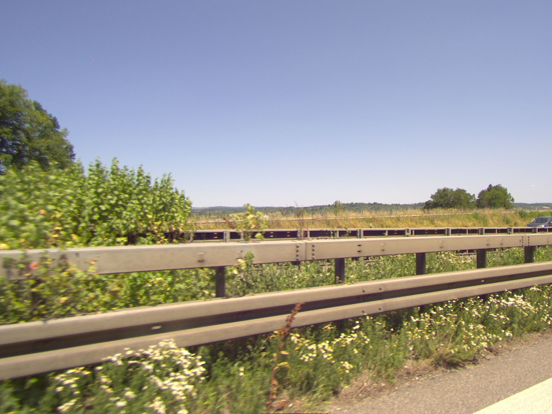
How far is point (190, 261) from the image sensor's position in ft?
9.08

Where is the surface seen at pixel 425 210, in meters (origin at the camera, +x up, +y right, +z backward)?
(-0.46, 18.08, -39.89)

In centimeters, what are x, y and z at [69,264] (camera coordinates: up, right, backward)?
(-38, -140, -241)

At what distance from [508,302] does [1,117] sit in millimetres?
82974

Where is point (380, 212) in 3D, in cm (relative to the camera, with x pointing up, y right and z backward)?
(-57, 1113, -3549)

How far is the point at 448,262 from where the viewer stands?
6.26 metres

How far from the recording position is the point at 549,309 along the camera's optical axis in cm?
417

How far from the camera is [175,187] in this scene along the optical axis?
16.1ft

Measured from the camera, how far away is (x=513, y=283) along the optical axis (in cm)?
456

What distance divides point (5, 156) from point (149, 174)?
71071mm

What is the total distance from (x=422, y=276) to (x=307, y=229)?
25.7 m

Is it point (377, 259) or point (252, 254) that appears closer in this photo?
point (252, 254)

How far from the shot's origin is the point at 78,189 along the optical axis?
4.31m

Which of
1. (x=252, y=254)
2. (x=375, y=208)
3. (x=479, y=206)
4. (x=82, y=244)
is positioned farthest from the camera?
(x=479, y=206)

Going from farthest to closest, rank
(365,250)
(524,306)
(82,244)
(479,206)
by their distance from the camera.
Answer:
(479,206) > (524,306) > (365,250) > (82,244)

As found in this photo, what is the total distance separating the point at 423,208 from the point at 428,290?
40.4m

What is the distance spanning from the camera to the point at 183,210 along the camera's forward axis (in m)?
4.80

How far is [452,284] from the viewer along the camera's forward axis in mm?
3968

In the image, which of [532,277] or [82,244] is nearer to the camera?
[82,244]

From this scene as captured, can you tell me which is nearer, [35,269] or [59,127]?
[35,269]

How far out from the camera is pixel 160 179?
15.7ft

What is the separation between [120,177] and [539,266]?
6.11 m

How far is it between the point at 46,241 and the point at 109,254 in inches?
20.9
